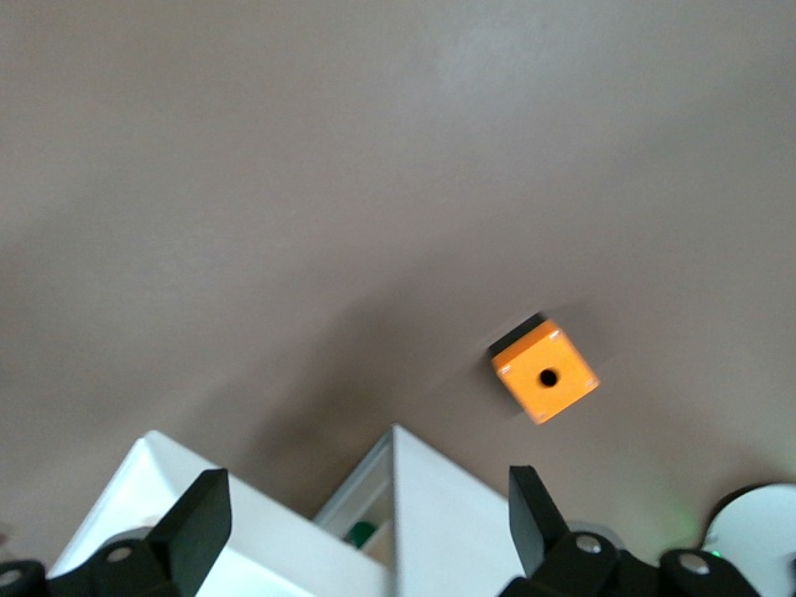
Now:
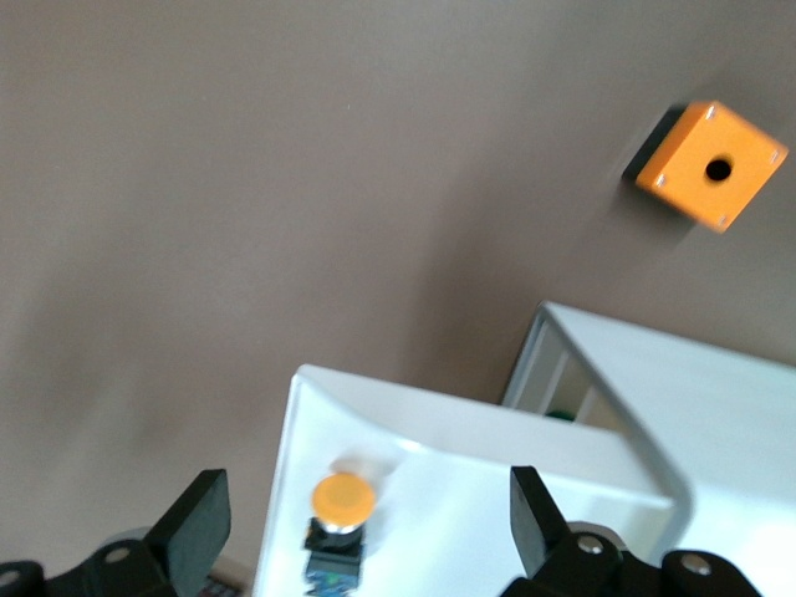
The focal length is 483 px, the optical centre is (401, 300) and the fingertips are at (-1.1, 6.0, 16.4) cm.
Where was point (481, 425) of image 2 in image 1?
[283, 533]
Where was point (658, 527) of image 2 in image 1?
out of view
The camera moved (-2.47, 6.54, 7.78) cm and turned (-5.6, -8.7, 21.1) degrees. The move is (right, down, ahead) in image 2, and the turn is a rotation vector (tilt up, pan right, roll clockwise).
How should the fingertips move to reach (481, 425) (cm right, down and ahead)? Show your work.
In image 1: (283, 533)
Lens distortion: small
With the camera's turn undone = (283, 533) rotated by (5.6, 8.7, -21.1) degrees = (438, 488)
Parallax in y = 488 − 425 = 63 px
Pixels from centre = 488 − 300 = 188 px
Depth = (focal length × move down − pixels from centre × move ahead) / parallax = (483 × 6.54 − 188 × 7.78) / 63 = (3158.82 − 1462.64) / 63 = 1696.18 / 63 = 26.9 cm
Right of the camera = (x − centre x) × depth / focal length = (481 − 401) × 26.9 / 483 = 4.5 cm
Down from the camera = (y − centre y) × depth / focal length = (425 − 300) × 26.9 / 483 = 7.0 cm
From the fingertips = (right, down, depth) − fingertips = (4.5, 7.0, 26.9) − (-1.1, 6.0, 16.4) = (5.6, 1.0, 10.5) cm
Between the fingers? no
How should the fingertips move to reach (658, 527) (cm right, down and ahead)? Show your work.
In image 1: out of view, so can't triangulate
Estimated depth ≈ 24.7 cm
Right of the camera ≈ 13.3 cm
Down from the camera ≈ 11.8 cm
From the fingertips = (right, down, depth) − fingertips = (13.3, 11.8, 24.7) − (-1.1, 6.0, 16.4) = (14.4, 5.8, 8.3) cm
Between the fingers? no
